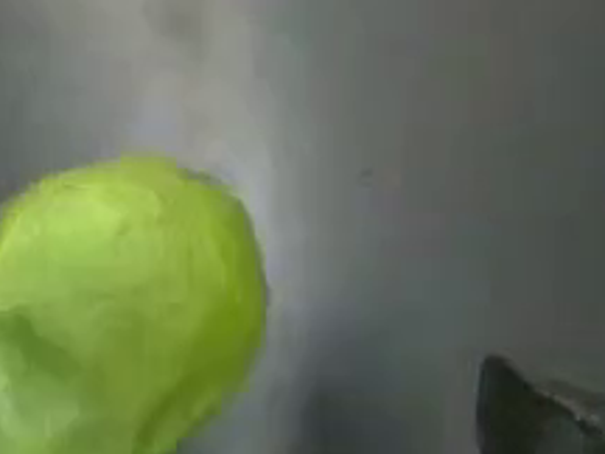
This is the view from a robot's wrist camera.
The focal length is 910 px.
Q: How far apart, point to point, are the surface at (511, 376) and the surface at (561, 273)? Answer in a sentence.
A: In the real scene, the surface at (511, 376) and the surface at (561, 273) are separated by 76 millimetres, point to point.
Q: Please report the distance between the lens and the surface at (404, 186). Answer in a sentence.
A: The depth of the surface at (404, 186) is 171 millimetres.
Q: How far does the camera sit from the surface at (550, 399)? Answer in a sentence.
A: The surface at (550, 399) lies at roughly 96 millimetres from the camera.
